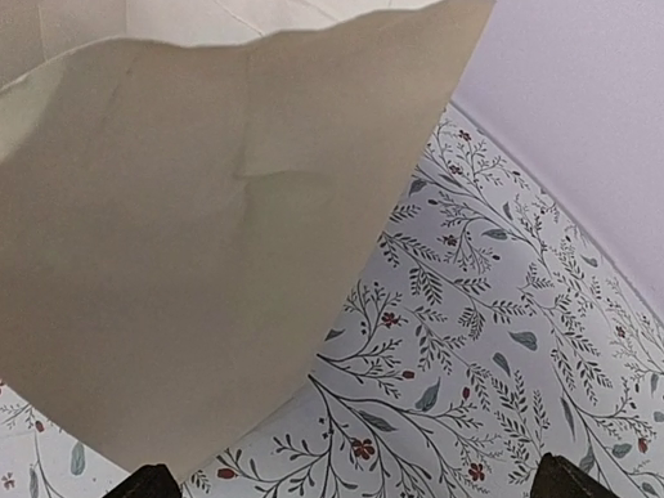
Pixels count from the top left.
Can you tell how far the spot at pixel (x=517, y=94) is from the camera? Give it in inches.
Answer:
roughly 19.8in
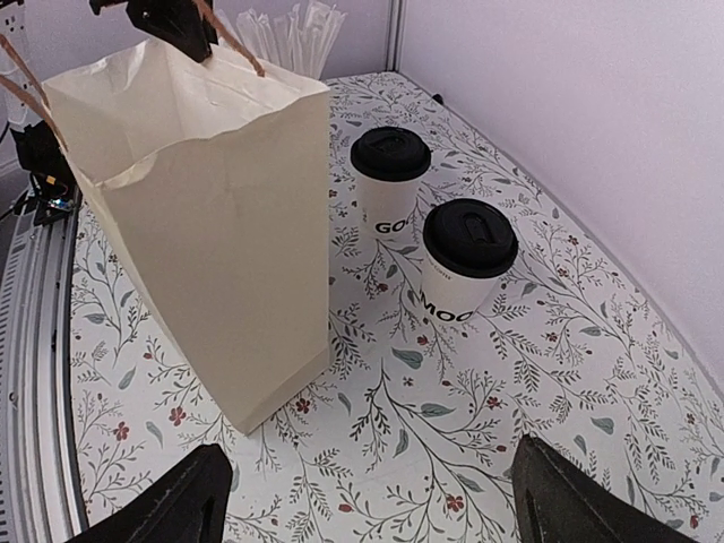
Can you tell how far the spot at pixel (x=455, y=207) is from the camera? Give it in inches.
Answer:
roughly 13.5in
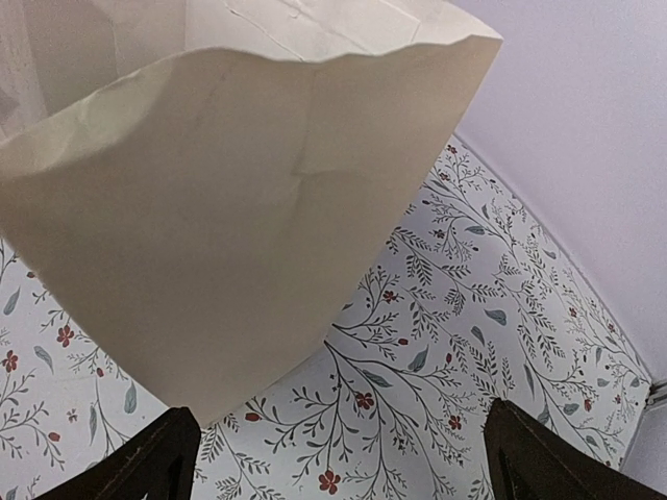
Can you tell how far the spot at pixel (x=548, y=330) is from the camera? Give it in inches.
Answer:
roughly 14.6in
